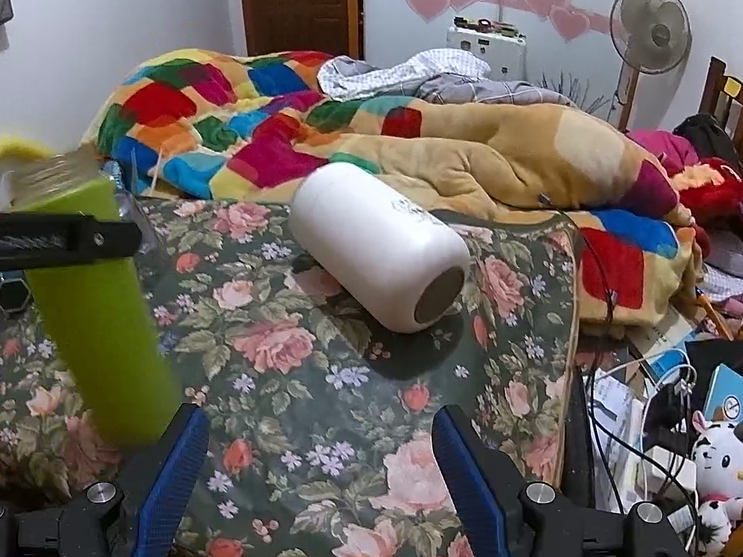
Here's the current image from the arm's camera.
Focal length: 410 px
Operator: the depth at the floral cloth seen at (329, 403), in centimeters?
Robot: That's 26.5 centimeters.
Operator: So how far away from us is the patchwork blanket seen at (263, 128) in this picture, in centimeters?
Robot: 72.2 centimeters or so.
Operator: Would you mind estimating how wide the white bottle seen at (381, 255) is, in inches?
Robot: 3.1 inches, roughly.
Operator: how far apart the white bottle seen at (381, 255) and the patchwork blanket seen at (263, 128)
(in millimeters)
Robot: They're about 585 millimeters apart.
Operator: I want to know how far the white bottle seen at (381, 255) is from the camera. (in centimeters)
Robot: It's 25.2 centimeters away.
